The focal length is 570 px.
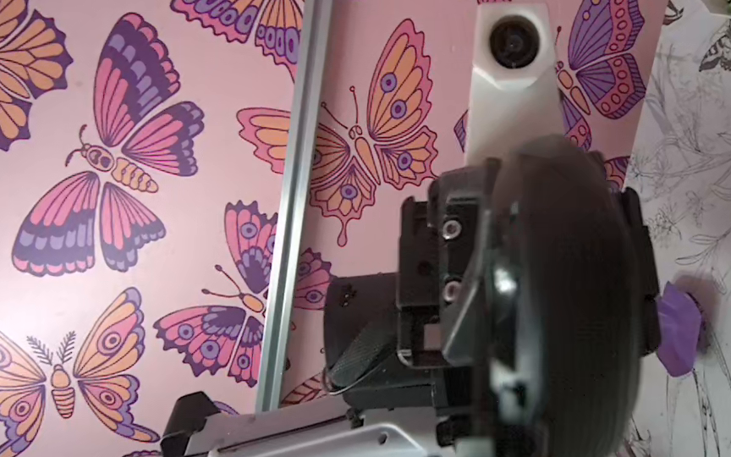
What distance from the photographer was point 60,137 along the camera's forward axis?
737 millimetres

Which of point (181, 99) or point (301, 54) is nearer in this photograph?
point (301, 54)

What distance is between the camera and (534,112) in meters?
0.238

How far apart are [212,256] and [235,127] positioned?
15.9cm

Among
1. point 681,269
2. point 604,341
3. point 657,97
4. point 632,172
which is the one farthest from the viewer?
point 632,172

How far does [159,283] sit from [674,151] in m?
0.635

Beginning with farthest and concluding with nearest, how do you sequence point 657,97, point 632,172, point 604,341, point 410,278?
point 632,172, point 657,97, point 410,278, point 604,341

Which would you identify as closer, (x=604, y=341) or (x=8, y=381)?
(x=604, y=341)

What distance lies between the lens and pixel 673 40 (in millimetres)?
554

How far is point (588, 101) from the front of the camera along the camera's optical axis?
68.1 cm

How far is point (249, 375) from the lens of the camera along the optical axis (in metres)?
0.832

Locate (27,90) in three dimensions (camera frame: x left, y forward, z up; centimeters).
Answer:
(36.9, 72.1, 15.1)

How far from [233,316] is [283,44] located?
0.335 meters

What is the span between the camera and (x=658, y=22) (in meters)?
0.643

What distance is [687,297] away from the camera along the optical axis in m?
0.472

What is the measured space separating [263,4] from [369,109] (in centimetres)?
16.1

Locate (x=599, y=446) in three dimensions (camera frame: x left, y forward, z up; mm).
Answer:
(-41, 96, -35)

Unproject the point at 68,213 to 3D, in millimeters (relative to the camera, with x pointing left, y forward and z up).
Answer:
(342, 768, 23)

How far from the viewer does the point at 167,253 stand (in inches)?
30.66

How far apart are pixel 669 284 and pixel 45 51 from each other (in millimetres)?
708

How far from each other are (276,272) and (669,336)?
45.9 centimetres

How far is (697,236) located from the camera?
482 mm

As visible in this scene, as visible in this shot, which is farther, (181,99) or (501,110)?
(181,99)
